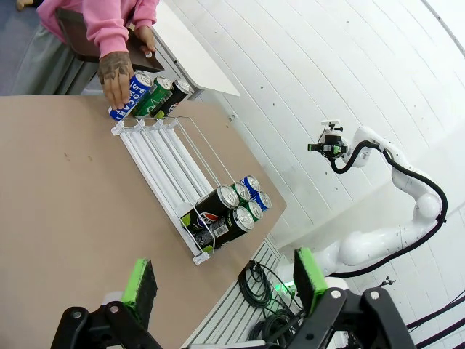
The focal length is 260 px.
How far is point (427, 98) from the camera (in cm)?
157.2
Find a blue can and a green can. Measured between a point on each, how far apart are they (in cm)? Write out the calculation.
Blue can: pixel (249, 181), depth ≈ 66.8 cm
Green can: pixel (158, 92), depth ≈ 64.1 cm
Offset across the image ≈ 32.7 cm
Depth offset = 66.8 − 64.1 = 2.7 cm
Total distance = √(offset across the image² + depth offset²) = √(32.7² + 2.7²) = 32.8 cm
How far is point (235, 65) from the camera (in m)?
2.146
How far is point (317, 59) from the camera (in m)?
1.876
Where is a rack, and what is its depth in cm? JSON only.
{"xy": [163, 150], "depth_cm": 69.4}
